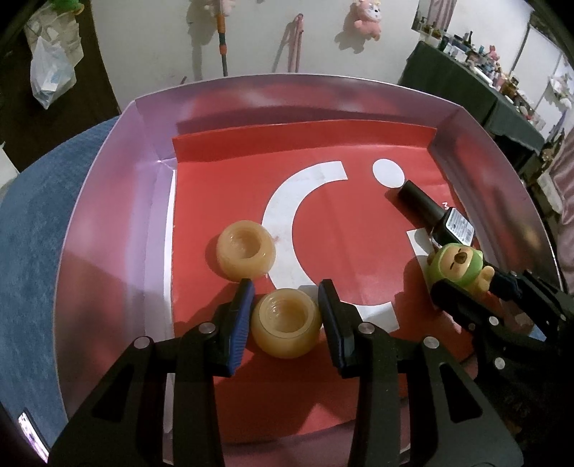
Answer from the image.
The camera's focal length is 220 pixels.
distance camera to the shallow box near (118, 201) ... 10.8 cm
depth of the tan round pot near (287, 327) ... 10.7 cm
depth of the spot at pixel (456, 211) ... 14.1 cm
